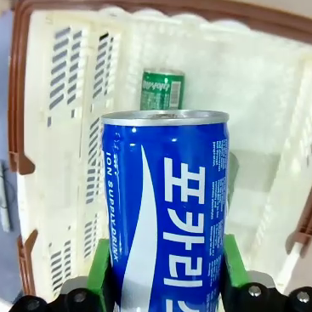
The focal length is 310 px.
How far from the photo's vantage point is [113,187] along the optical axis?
0.367 ft

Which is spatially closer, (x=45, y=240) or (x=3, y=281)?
(x=45, y=240)

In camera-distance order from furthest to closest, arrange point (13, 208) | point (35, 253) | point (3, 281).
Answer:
point (3, 281)
point (13, 208)
point (35, 253)

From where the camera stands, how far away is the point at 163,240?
0.356ft

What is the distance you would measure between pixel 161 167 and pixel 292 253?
0.501 ft

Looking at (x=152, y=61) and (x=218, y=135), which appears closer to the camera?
(x=218, y=135)

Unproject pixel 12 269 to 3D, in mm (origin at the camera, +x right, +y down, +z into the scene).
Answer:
(-1095, 846, 2053)

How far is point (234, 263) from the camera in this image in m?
0.120

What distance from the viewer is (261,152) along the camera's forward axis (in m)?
0.383

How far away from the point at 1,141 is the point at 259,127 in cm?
168.2

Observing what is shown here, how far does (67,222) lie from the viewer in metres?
0.368

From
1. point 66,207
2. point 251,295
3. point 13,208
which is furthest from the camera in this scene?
point 13,208

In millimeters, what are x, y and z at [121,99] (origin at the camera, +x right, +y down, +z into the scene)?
(-48, -78, 423)

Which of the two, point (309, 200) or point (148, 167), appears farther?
point (309, 200)

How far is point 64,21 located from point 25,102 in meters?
0.085

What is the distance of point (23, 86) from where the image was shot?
235mm

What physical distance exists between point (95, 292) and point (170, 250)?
0.105 ft

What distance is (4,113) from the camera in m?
1.619

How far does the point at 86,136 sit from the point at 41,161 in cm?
8.9

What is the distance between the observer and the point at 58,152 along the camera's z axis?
1.027 ft

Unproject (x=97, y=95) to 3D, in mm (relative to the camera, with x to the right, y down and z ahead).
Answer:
(-72, -74, 369)

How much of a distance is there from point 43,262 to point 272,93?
1.113 feet

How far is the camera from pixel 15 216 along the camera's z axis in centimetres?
184.4
